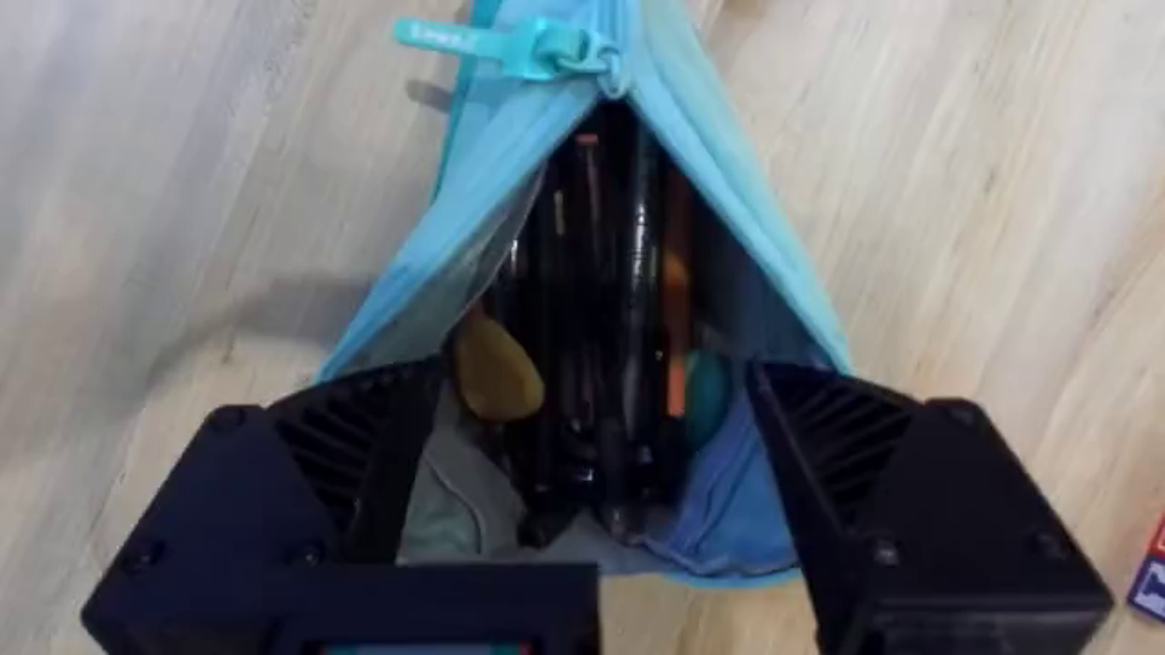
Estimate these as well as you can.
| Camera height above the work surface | 26.2 centimeters |
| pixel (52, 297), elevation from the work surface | 0.0 centimeters |
